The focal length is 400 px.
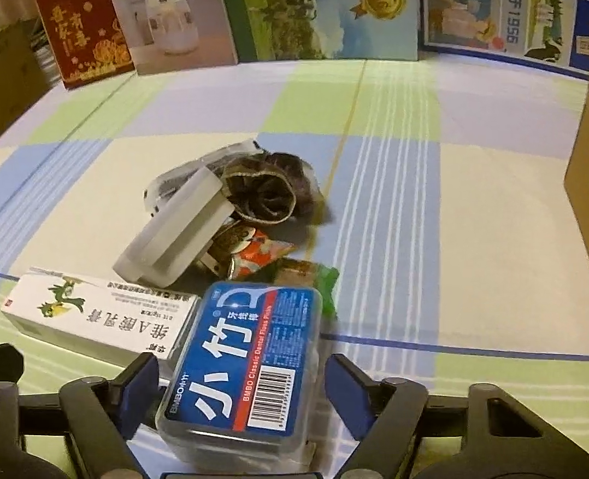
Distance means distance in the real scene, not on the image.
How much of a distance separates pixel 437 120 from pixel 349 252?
0.166 metres

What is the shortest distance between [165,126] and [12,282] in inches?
7.76

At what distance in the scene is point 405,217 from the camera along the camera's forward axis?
0.815 feet

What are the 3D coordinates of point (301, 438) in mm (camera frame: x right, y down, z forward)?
(4, 70, 133)

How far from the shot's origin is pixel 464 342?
18.7 cm

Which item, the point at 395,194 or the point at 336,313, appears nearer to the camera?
the point at 336,313

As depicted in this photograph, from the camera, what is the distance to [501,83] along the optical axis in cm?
36.4

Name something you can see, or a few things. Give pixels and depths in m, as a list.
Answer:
- dental floss box (242, 367): 0.150 m
- checked tablecloth (450, 235): 0.235 m
- dark crumpled wrapper (270, 191): 0.220 m
- snack packets (258, 254): 0.210 m
- white ointment carton (100, 316): 0.190 m

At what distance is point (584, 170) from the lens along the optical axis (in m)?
0.218

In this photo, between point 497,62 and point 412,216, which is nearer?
point 412,216

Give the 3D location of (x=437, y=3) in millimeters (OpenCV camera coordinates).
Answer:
(166, -260, 380)

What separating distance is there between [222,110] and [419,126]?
0.583ft

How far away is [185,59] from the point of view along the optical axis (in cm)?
43.9

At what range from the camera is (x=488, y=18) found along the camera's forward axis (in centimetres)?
37.3

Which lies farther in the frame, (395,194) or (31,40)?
(31,40)

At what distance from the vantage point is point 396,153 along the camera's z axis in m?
0.294

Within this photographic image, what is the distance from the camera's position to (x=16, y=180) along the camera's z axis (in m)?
0.339

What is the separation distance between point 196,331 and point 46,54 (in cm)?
137.8
